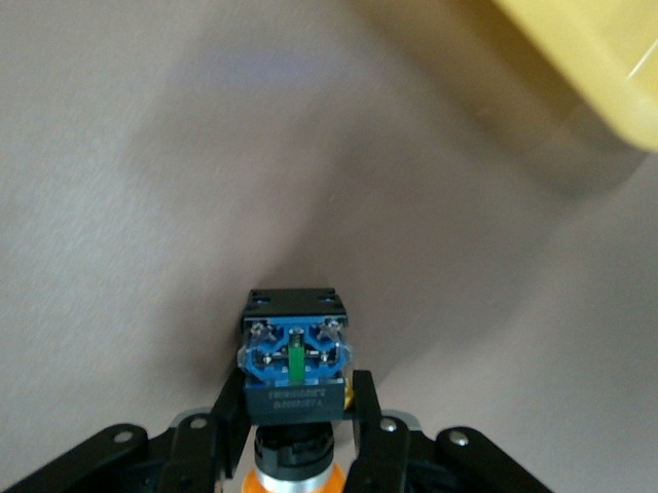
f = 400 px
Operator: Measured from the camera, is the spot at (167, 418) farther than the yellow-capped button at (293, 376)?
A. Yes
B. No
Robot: A
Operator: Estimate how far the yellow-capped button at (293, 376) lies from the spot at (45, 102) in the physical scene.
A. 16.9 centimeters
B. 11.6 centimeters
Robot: B
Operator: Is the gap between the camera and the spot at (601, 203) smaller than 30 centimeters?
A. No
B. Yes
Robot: B
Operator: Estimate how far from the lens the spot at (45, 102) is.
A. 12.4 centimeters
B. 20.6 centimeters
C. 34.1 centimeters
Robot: A
